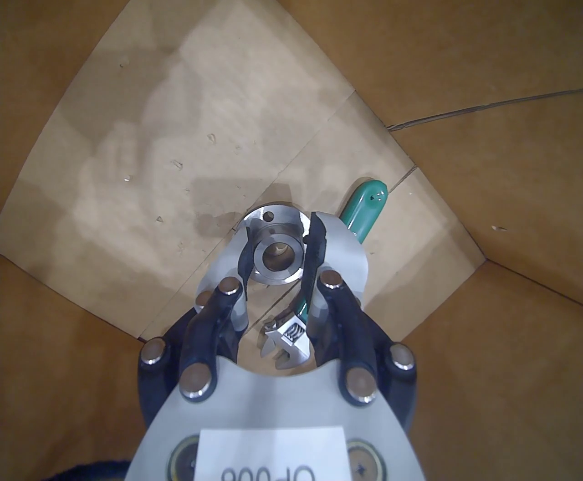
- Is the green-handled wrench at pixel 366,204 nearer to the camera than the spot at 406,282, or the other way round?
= green-handled wrench at pixel 366,204
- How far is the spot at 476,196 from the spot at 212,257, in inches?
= 6.4
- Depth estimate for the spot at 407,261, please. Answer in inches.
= 6.5
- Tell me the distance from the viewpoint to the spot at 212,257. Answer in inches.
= 5.8
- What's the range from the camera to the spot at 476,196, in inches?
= 4.5
